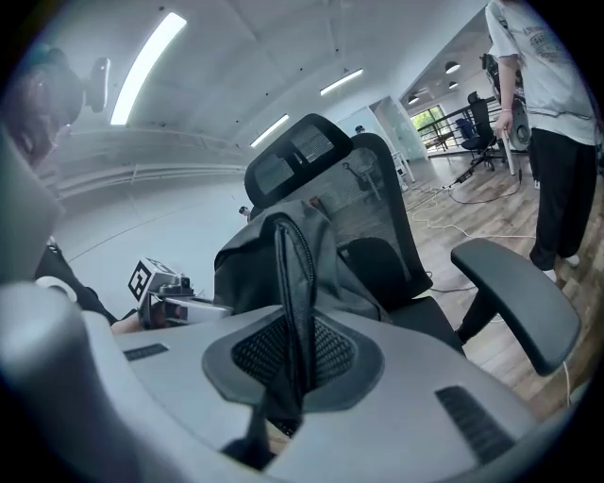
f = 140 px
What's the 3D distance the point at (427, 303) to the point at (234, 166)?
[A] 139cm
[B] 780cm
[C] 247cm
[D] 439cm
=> D
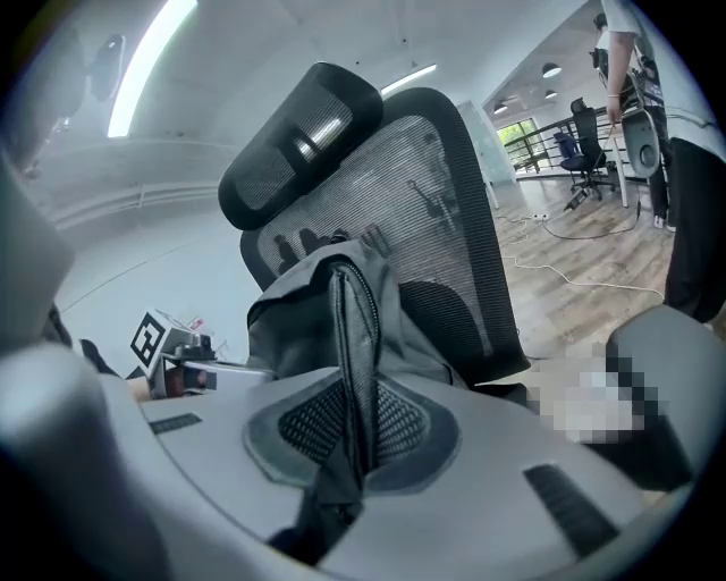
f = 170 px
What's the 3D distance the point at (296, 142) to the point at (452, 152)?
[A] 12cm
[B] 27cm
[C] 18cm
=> B
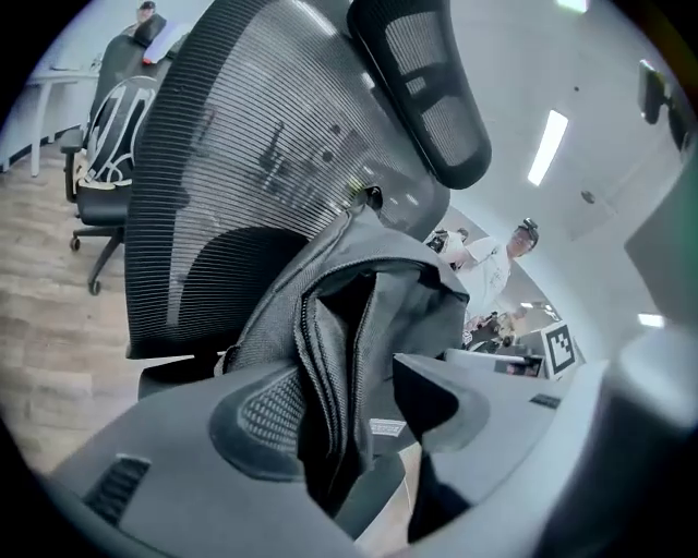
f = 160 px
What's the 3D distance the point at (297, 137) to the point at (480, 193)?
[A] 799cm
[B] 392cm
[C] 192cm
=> B
